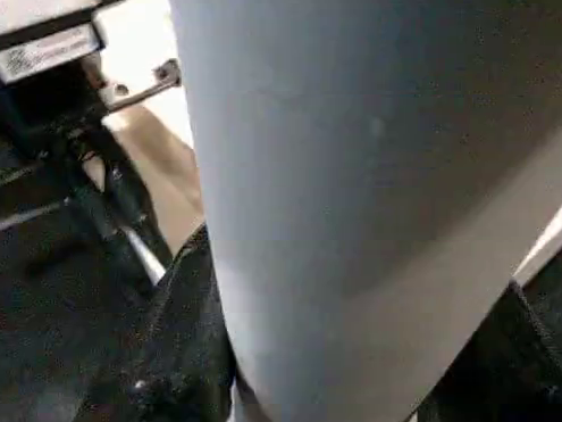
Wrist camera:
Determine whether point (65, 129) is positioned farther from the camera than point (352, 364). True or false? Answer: true
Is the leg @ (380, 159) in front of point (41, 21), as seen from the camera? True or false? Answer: true
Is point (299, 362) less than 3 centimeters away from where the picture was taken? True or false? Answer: false
